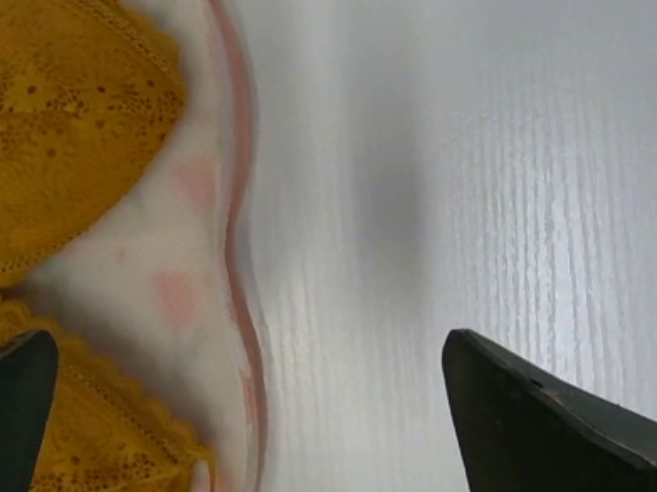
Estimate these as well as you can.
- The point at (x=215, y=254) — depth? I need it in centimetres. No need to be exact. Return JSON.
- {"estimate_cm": 24}
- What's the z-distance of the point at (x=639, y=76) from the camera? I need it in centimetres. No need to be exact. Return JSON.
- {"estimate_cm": 22}
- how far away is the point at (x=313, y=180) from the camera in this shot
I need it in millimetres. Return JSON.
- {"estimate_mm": 237}
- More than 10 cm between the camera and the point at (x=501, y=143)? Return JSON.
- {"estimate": true}
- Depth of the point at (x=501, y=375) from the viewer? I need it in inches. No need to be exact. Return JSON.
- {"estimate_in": 5}
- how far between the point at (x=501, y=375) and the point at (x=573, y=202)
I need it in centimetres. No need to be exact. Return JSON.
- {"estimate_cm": 13}
